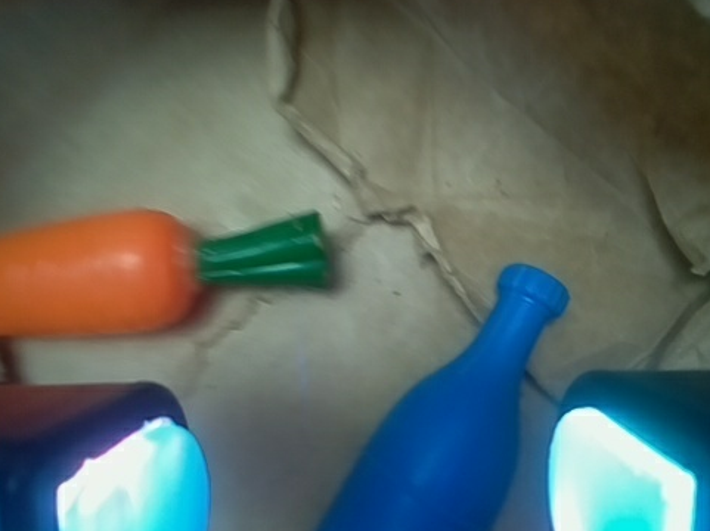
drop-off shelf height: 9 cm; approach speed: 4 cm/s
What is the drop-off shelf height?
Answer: 9 cm
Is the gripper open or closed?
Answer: It is open.
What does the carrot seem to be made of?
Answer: It seems to be made of smooth, shiny plastic.
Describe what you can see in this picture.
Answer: A toy carrot with a green top and a blue toy bottle lie on a pale brown, worn surface with creases and ragged edges. Two dark gripper fingers with brightly glowing cyan tips show at the bottom left and bottom right.
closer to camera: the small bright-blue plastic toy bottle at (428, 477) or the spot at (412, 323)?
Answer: The small bright-blue plastic toy bottle at (428, 477)
